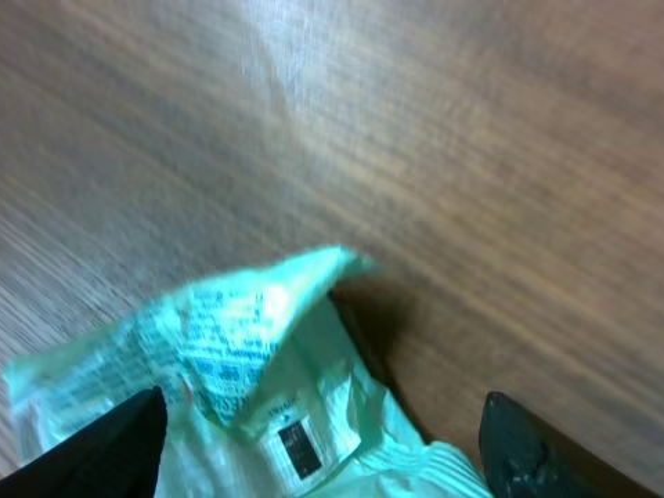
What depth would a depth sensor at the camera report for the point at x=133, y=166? 5.3 inches
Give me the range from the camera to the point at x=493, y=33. 4.2 inches
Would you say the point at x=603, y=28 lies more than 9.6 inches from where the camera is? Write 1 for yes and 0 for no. 0
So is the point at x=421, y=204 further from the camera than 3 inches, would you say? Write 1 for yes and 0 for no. 1
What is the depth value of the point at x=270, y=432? 4.3 inches
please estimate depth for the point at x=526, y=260 4.1 inches
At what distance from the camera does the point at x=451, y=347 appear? 4.3 inches
